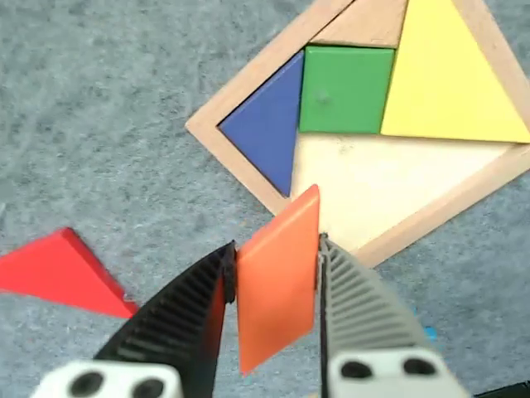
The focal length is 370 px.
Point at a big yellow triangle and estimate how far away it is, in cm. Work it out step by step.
Location: (448, 94)
Edges: (455, 139), (462, 19)
Size in the image = √((462 − 455)² + (139 − 19)²) = 120 px
Actual size ≈ 4.7 cm
Depth = focal length × actual size ÷ size in the image = 370 × 4.7 ÷ 120 = 14.5 cm
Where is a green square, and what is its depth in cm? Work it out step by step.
Location: (346, 79)
Edges: (344, 132), (348, 48)
Size in the image = √((348 − 344)² + (132 − 48)²) = 84 px
Actual size ≈ 3.4 cm
Depth = focal length × actual size ÷ size in the image = 370 × 3.4 ÷ 84 = 15.0 cm
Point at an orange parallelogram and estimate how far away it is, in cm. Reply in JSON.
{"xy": [277, 261], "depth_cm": 12.4}
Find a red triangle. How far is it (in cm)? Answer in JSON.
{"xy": [54, 269], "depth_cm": 20.1}
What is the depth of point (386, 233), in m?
0.193
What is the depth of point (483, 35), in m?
0.145
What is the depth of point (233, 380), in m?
0.256
